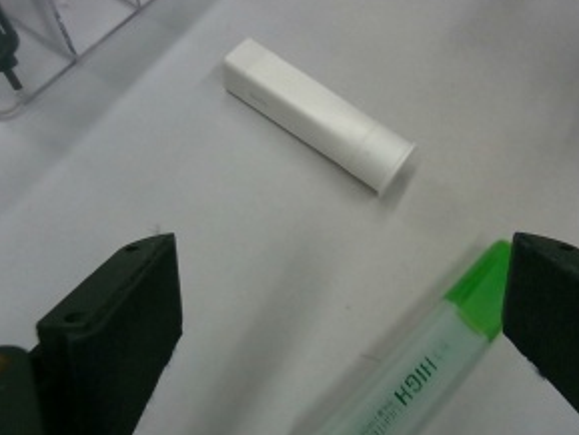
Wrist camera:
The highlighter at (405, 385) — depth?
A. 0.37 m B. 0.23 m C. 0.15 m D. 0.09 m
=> C
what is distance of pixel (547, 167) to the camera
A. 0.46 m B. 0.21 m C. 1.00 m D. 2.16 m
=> B
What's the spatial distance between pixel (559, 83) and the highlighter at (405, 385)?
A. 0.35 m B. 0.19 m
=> B
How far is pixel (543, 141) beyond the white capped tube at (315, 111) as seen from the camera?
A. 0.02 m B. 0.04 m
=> B
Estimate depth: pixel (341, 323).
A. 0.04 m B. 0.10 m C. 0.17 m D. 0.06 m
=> C
